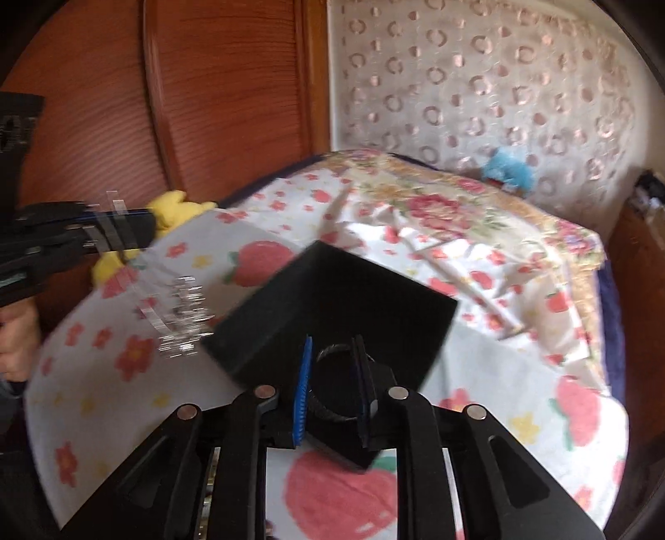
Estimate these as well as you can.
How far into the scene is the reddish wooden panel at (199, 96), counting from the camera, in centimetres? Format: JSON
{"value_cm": 61.9}

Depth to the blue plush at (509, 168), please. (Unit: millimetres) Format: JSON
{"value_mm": 1308}

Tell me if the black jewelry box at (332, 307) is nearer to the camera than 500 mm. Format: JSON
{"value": true}

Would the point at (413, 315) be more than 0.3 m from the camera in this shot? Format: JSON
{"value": false}

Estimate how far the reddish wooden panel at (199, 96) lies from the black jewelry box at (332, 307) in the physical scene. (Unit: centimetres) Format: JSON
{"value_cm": 88.7}

